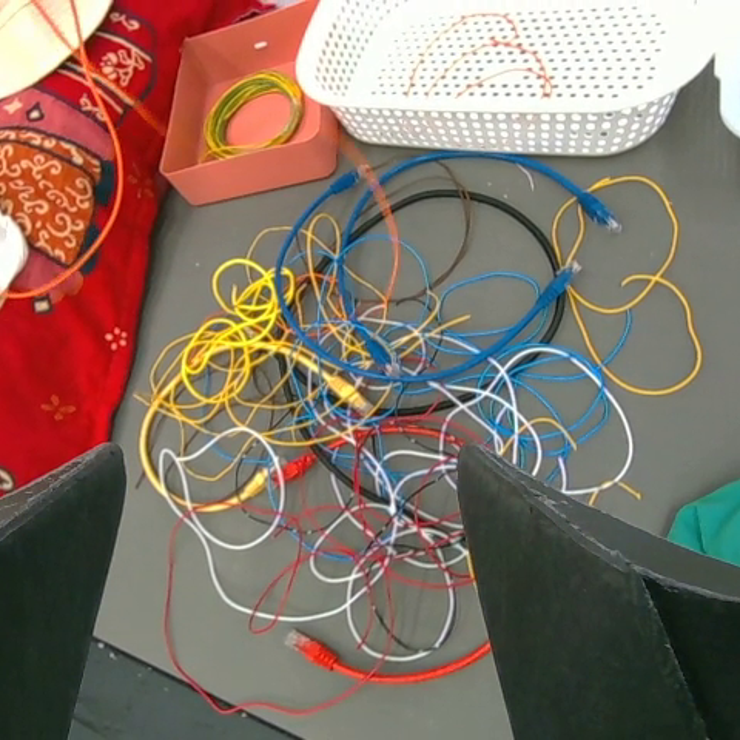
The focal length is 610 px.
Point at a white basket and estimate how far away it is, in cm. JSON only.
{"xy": [413, 73], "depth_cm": 63.8}
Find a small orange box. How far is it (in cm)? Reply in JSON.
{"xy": [221, 57], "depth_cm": 72.1}
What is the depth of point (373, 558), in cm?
46.3
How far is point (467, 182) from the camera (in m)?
0.567
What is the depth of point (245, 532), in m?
0.514
